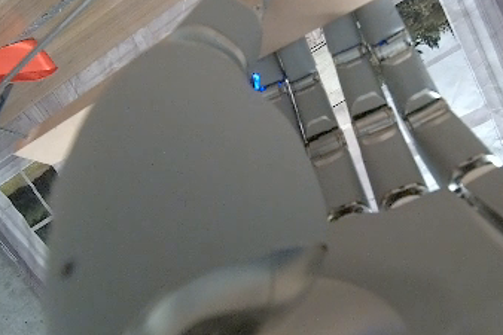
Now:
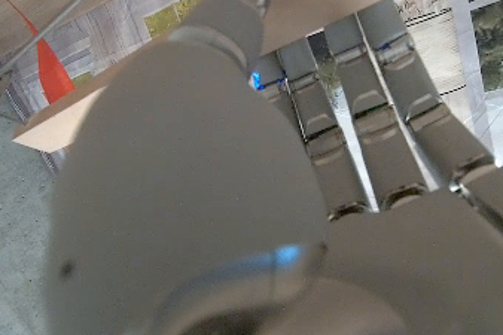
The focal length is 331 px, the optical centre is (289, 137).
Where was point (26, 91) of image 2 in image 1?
out of view
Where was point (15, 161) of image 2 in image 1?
out of view
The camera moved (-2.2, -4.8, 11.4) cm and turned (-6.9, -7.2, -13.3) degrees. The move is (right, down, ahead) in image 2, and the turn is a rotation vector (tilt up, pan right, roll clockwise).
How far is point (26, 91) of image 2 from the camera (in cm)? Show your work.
Match in image 1: out of view, so can't triangulate
Depth ≈ 79.6 cm
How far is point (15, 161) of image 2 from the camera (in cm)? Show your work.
Match in image 1: out of view, so can't triangulate
Depth ≈ 86.1 cm
